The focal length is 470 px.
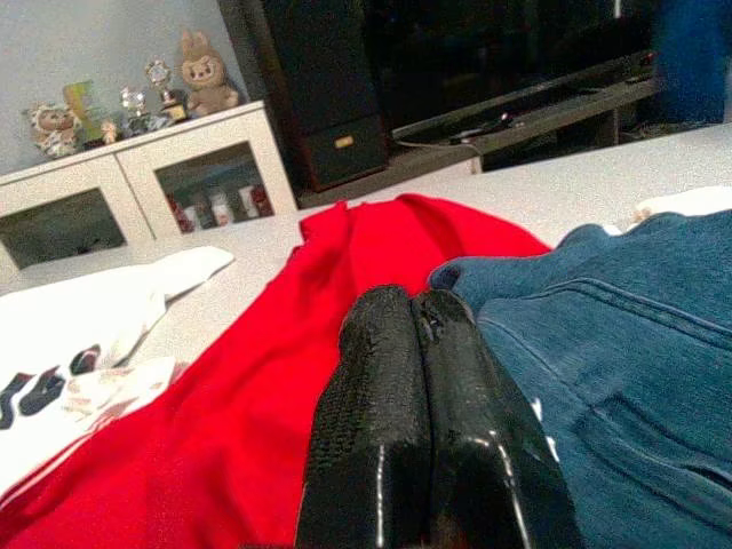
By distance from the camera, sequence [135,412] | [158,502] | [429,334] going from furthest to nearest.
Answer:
[135,412] > [158,502] > [429,334]

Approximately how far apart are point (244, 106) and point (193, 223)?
1.097ft

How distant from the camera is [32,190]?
102.1 centimetres

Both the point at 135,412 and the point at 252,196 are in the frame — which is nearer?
the point at 135,412

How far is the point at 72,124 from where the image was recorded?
1263mm

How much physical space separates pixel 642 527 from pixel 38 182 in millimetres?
1232

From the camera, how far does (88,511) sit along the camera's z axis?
258 millimetres

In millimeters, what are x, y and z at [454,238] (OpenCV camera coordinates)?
(77, -33, 431)

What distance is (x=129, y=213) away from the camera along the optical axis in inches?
43.48

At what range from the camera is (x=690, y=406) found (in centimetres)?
13.1

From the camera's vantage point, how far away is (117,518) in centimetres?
24.4

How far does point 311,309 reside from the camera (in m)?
0.403

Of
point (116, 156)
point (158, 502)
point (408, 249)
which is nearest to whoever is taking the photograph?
point (158, 502)

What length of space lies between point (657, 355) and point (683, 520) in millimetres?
46

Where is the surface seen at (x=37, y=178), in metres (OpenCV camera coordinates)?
(-0.731, -0.210, 1.015)

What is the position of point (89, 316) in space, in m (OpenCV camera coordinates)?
(-0.325, 0.048, 0.536)

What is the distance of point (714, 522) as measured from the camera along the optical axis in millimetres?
116

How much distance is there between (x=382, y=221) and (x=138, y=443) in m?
0.306

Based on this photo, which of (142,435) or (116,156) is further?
(116,156)

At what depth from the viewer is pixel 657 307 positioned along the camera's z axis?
0.153 m

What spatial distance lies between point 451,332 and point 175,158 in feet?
3.843
